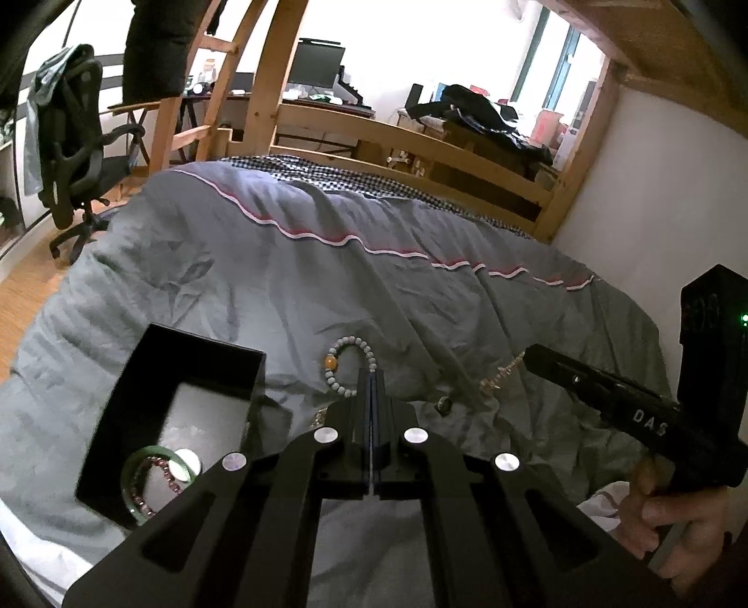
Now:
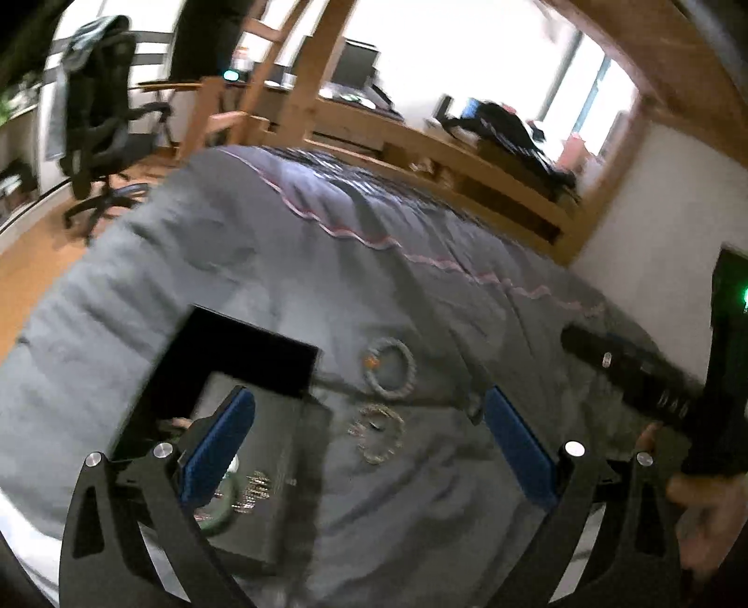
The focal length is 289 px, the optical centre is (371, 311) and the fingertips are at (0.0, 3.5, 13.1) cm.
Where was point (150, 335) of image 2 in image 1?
[121, 354]
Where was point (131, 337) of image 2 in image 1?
[104, 359]
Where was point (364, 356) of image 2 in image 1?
[322, 356]
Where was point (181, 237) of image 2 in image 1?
[140, 261]
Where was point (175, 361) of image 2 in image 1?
[137, 378]
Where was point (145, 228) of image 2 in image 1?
[107, 256]
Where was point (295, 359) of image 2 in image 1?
[245, 365]
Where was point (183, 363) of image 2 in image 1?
[146, 379]
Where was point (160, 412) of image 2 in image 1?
[135, 423]
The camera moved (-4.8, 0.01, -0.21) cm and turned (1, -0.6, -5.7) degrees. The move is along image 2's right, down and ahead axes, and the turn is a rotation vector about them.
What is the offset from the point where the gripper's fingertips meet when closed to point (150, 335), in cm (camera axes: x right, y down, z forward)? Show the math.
Same point in image 1: (121, 354)
Lens distortion: too large to triangulate
Depth by eye ≈ 20.6 cm
Right of the camera ≈ -20.2 cm
Down from the camera ≈ 2.1 cm
From the fingertips = (right, down, depth) - fingertips = (-20.2, 2.1, 20.6) - (0.0, 3.5, 13.1) = (-20.2, -1.4, 7.5) cm
Between the fingers? no
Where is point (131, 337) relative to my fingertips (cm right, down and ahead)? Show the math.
Same point in image 1: (104, 359)
Lens distortion: too large to triangulate
Depth by eye ≈ 19.2 cm
Right of the camera ≈ -21.6 cm
Down from the camera ≈ 2.4 cm
From the fingertips = (right, down, depth) - fingertips = (-21.6, 2.4, 19.2) - (0.0, 3.5, 13.1) = (-21.6, -1.1, 6.1) cm
Between the fingers? no
